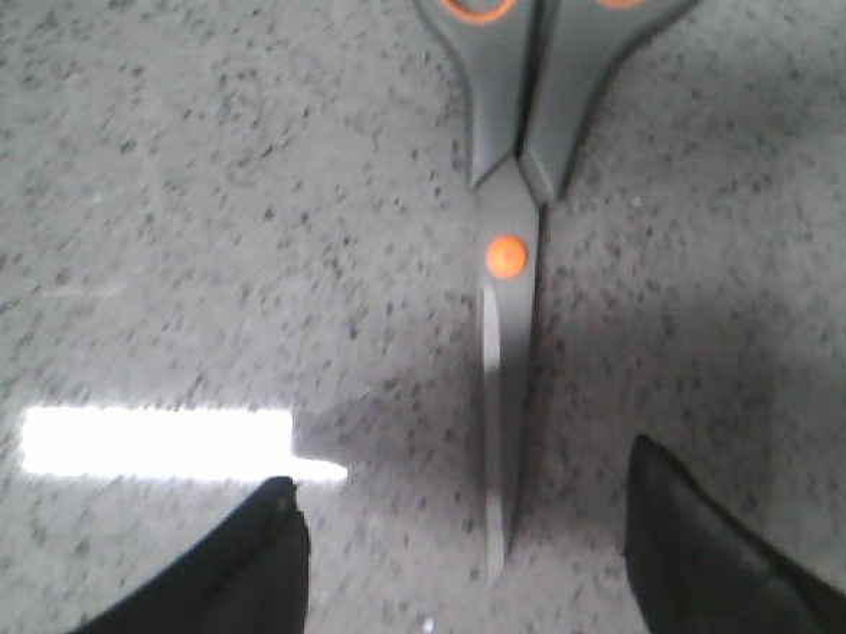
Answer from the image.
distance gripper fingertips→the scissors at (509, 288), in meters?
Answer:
0.07
